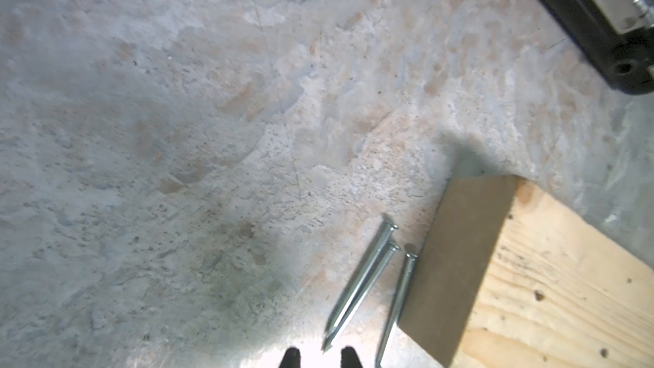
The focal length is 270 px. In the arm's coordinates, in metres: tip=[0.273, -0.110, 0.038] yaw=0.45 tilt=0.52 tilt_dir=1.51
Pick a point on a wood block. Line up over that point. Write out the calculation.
Wood block: pixel (538, 310)
Spot straight below the gripper: (302, 319)
Error right in the image ≈ 0.093 m
Error up in the image ≈ 0.007 m
Image right, in the arm's axes = (cos(yaw), sin(yaw)) = (cos(0.45), sin(0.45)) = (0.900, 0.435)
Image up, in the arm's axes = (-sin(yaw), cos(yaw)) = (-0.435, 0.900)
Move = error right × image right + error up × image up = 0.093 × (0.900, 0.435) + 0.007 × (-0.435, 0.900) = (0.081, 0.047) m
Goal = tip + move = (0.273, -0.110) + (0.081, 0.047) = (0.354, -0.063) m
Distance to move = √(0.081² + 0.047²) = 0.094 m
Lined up to begin with (within 0.02 m)? 0.094 ≥ 0.02, so no
